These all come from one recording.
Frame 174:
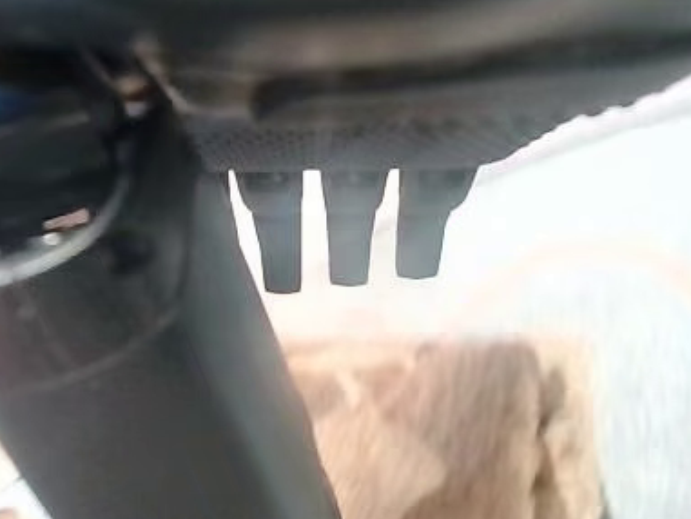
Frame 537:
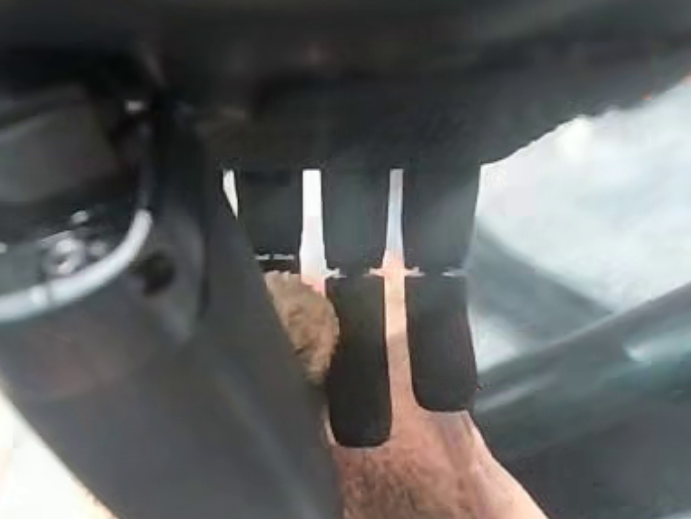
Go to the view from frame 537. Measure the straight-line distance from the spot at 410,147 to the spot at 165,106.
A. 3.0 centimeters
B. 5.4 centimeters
A.
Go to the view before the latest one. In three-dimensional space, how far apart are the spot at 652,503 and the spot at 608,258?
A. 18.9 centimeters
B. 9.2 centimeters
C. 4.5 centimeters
B.
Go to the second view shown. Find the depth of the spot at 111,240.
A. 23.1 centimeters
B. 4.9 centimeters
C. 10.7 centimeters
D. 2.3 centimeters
B.
